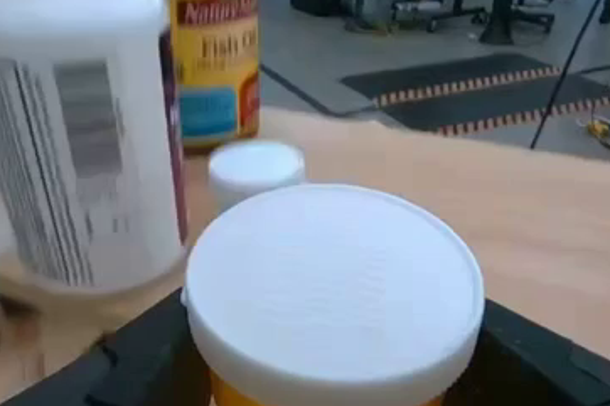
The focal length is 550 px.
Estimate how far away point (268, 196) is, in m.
0.097
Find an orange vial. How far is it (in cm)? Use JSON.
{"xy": [332, 351], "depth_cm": 7.4}
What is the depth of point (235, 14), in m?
0.263
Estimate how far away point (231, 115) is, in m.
0.286
